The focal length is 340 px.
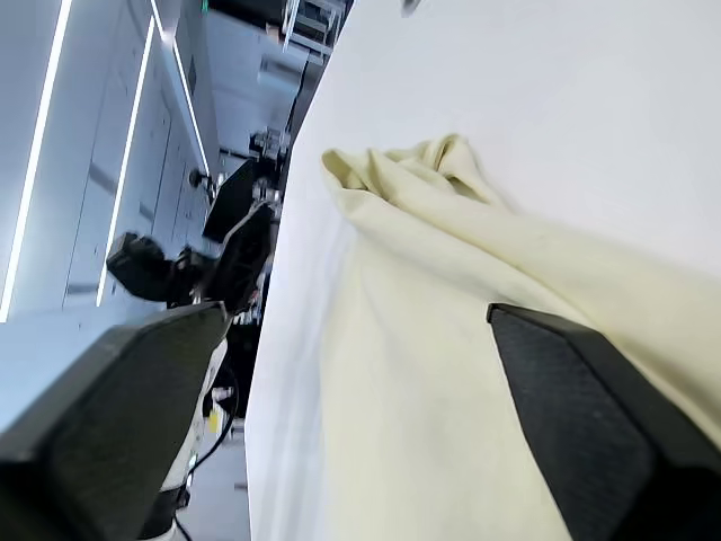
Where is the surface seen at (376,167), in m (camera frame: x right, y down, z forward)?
(0.010, -0.073, 0.204)

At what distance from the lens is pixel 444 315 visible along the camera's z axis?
138 millimetres

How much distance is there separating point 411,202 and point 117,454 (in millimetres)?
140

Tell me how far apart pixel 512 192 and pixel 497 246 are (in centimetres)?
2.3

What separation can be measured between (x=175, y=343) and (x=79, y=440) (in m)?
0.03

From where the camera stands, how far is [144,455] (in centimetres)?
6.4

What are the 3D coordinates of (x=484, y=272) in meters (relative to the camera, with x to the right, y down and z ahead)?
(0.042, -0.006, 0.114)

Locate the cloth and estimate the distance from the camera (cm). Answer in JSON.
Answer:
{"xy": [452, 337], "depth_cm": 13.3}

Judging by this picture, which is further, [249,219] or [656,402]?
[249,219]

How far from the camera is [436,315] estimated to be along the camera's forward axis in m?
0.14

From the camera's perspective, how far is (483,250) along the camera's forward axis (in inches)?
4.64

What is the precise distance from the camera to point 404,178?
17.2cm

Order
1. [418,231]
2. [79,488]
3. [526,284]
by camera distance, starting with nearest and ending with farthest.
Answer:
1. [79,488]
2. [526,284]
3. [418,231]

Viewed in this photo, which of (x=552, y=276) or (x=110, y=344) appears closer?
(x=110, y=344)

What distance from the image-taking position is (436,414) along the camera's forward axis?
0.14 m

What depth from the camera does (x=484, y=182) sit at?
13.6cm

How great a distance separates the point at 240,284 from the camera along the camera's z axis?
11.31 inches

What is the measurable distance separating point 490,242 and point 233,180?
0.25 metres
